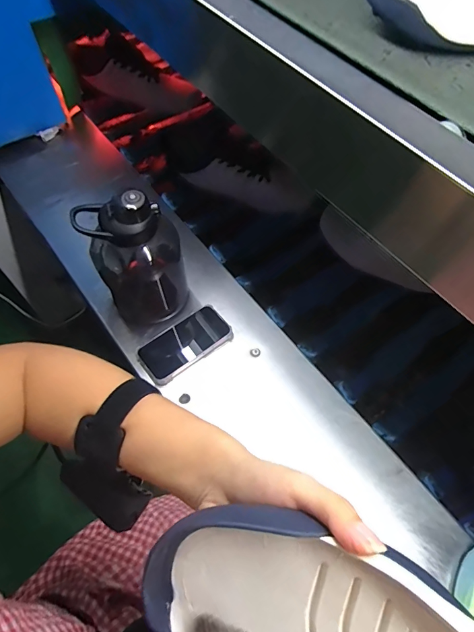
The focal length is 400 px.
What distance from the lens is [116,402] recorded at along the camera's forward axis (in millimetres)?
291

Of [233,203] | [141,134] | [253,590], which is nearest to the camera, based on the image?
[253,590]

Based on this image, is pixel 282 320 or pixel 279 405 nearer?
pixel 279 405

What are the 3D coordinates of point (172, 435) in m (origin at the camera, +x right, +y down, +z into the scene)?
(-0.043, 0.083, 0.272)

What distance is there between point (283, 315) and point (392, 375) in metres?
0.230

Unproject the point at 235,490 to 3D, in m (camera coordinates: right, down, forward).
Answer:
(0.000, 0.107, 0.238)

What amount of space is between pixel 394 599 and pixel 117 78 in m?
1.206

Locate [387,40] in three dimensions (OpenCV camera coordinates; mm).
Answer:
(139, -249, 375)

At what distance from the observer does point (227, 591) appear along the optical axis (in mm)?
220

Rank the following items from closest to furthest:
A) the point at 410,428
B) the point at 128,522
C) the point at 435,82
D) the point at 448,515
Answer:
1. the point at 128,522
2. the point at 435,82
3. the point at 448,515
4. the point at 410,428

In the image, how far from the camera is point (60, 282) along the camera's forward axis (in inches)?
50.01

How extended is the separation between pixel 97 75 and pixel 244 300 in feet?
2.459

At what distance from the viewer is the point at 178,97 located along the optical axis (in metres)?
1.144

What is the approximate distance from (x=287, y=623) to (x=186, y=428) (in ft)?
0.416

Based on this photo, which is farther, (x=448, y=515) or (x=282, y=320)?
(x=282, y=320)

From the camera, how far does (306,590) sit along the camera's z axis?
207 mm

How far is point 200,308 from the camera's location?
0.712m

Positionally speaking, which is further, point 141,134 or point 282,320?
point 141,134

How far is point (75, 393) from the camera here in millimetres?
286

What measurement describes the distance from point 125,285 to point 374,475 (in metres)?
0.498

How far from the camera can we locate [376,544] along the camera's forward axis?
18.6 cm

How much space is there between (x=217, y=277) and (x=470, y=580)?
585 millimetres

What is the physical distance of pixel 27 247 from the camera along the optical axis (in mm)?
1145
